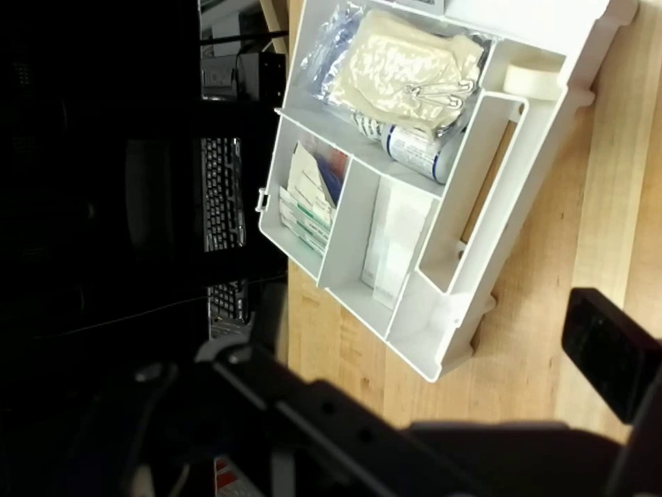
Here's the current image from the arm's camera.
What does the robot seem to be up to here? It may be getting ready to pick something from the tray or put something in it, but a single photo doesn't make the task certain.
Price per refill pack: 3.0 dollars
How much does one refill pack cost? One refill pack costs 3.0 dollars.
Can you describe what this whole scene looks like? A white divided tray holding packaged supplies sits on a light wooden surface, with dark gripper parts blurred in the foreground. The left side is mostly very dark, with what look like black keyboards and other equipment visible beyond the edge of the wood.
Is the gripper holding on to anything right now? Nothing that can be seen.
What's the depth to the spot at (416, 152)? 298 mm
